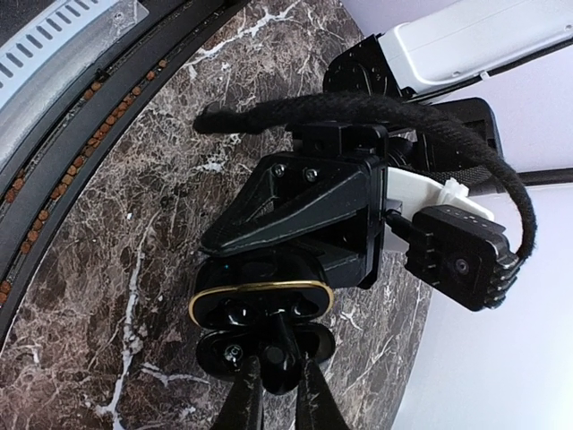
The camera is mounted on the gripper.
Question: What depth does the camera see the spot at (166, 296) at?
Answer: 9.3 inches

Question: What depth does the camera see the spot at (498, 303) at?
Answer: 4.0 inches

Question: What depth does the camera see the spot at (40, 324) at?
Answer: 6.4 inches

Question: What depth does the camera see the spot at (311, 92) at?
Answer: 14.9 inches

Question: What depth does the camera see the spot at (397, 155) at?
Answer: 8.3 inches

Question: What depth does the camera see the spot at (440, 339) at?
Answer: 24.4 inches

Question: How far is it from the spot at (166, 296) over to the spot at (440, 339)?
Answer: 25.8 inches

Question: For this image, determine the depth of the spot at (486, 240).
Answer: 3.9 inches

